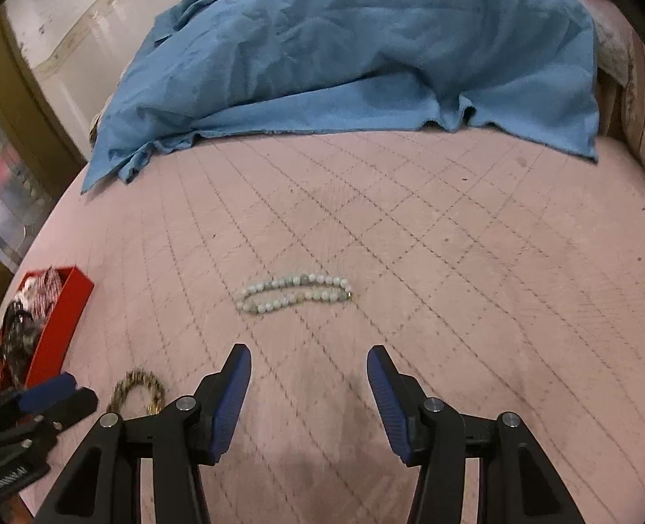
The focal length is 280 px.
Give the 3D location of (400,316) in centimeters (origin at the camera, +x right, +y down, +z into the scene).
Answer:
(4.7, 3.2, 15.9)

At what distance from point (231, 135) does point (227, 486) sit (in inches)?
17.17

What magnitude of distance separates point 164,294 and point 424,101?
0.379 metres

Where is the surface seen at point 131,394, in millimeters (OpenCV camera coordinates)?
(-144, 99, 152)

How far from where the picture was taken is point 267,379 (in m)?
0.150

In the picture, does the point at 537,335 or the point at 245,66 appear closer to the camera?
the point at 537,335

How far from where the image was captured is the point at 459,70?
0.267 meters

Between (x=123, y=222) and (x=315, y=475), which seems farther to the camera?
(x=123, y=222)

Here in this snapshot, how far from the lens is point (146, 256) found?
0.243 m

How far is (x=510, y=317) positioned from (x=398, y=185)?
145 millimetres

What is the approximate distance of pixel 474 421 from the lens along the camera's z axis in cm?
6.8

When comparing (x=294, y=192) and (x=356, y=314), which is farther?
(x=294, y=192)

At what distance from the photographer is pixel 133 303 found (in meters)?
0.207

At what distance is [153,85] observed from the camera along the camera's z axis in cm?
34.9

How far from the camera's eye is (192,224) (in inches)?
10.09

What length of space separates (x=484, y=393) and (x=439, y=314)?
5.6 cm

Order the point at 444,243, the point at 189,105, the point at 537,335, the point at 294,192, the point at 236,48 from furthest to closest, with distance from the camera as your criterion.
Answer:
the point at 189,105 → the point at 236,48 → the point at 294,192 → the point at 444,243 → the point at 537,335

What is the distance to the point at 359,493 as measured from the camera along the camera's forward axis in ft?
0.330

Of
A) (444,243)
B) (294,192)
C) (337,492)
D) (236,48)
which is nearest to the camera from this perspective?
(337,492)

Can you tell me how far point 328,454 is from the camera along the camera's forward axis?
117 millimetres

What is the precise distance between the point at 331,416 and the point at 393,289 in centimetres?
8.7

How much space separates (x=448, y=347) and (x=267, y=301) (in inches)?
4.75

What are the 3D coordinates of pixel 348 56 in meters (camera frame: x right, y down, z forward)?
(0.038, -0.272, 0.286)
